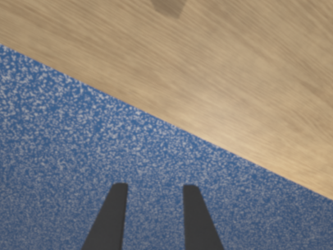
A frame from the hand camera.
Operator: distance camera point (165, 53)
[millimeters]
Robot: approx. 471 millimeters
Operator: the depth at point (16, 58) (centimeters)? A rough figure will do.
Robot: approx. 127 centimeters
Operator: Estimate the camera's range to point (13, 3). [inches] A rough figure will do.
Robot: approx. 16 inches
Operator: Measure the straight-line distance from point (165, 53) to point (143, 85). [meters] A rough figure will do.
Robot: approx. 0.08 meters
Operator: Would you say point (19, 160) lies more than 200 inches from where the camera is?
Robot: no
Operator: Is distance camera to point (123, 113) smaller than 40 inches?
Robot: no
